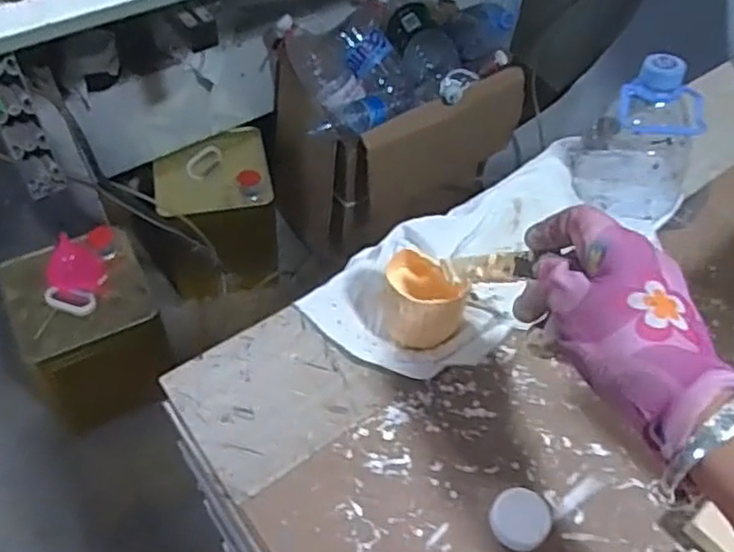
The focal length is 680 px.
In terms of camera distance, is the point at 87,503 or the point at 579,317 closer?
the point at 579,317

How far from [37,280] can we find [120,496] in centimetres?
43.4

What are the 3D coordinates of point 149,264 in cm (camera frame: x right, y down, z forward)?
(-49.9, -2.6, 156.1)

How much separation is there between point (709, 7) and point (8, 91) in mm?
1364

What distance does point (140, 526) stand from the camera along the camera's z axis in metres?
1.272

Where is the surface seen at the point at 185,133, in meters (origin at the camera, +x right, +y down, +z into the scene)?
(-0.381, -0.298, 1.426)

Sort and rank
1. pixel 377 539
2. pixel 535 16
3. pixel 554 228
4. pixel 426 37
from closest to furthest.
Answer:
pixel 554 228
pixel 377 539
pixel 426 37
pixel 535 16

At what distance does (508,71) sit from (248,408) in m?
1.130

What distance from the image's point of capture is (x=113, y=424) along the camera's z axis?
1.355 metres

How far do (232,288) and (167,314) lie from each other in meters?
0.288

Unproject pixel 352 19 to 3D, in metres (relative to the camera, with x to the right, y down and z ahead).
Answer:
(-0.030, -0.521, 1.380)

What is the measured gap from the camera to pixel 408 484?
1.483 ft

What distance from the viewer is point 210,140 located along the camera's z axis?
152.4cm

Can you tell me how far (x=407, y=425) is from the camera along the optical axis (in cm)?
47.7

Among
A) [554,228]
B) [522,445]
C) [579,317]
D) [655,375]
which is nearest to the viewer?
[655,375]

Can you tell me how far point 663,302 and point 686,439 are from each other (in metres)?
0.062

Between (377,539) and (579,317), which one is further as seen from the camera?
(377,539)

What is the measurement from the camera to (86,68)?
1209 millimetres

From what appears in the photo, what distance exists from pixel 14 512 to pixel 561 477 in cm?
120.7

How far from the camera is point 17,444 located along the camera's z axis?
1.363 metres

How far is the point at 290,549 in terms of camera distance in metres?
0.422

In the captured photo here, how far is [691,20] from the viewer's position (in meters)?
1.482

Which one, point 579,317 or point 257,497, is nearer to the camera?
point 579,317
